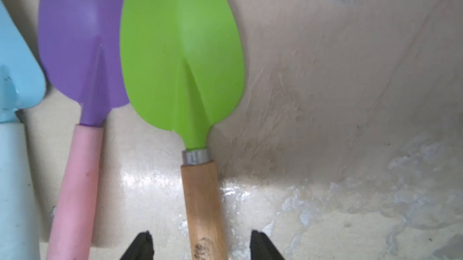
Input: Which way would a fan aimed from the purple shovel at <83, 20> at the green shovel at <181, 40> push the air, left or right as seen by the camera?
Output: Right.
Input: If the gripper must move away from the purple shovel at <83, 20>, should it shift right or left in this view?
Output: Right.
